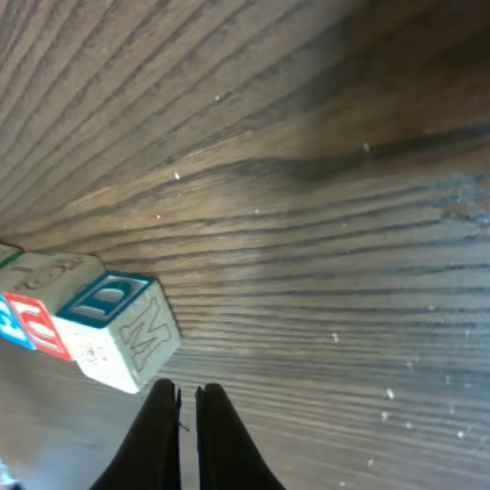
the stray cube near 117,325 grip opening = 4.2 centimetres
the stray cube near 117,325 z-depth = 14.7 centimetres
